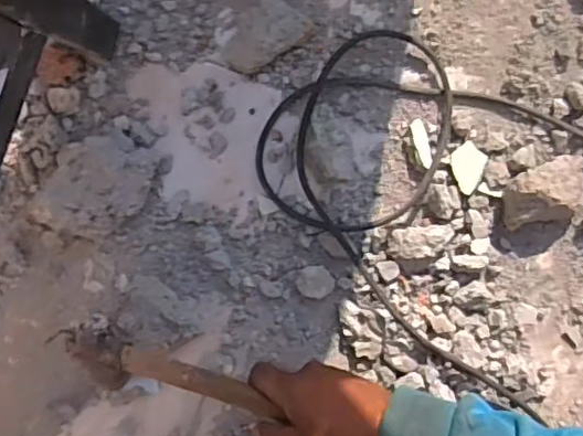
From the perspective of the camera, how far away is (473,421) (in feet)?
1.482

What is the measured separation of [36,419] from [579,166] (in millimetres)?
543

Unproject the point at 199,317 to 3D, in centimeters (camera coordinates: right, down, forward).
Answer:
(-8.1, 9.1, 61.2)

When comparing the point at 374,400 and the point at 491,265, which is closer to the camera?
the point at 374,400

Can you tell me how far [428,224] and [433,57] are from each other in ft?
0.509

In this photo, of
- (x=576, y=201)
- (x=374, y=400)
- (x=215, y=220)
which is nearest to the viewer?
(x=374, y=400)

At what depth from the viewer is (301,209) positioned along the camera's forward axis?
0.594 metres

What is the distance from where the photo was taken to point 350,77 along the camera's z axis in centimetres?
59.2

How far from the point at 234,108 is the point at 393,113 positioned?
0.148 meters

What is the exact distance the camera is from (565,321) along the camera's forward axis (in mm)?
587

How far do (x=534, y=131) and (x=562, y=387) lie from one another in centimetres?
24.8

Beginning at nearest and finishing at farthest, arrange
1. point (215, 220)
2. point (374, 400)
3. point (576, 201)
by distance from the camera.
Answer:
1. point (374, 400)
2. point (576, 201)
3. point (215, 220)

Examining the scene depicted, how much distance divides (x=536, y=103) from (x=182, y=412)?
439 mm

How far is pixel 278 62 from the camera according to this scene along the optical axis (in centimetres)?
59.7

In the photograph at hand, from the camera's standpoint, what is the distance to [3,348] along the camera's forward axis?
2.042ft

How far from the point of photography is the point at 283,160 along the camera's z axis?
1.960ft

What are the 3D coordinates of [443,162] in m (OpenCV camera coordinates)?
(0.144, -0.052, 0.583)

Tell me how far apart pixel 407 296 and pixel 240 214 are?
174 mm

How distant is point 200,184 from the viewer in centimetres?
61.1

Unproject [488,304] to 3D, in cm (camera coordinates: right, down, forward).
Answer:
(18.6, 8.0, 58.2)

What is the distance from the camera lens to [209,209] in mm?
610
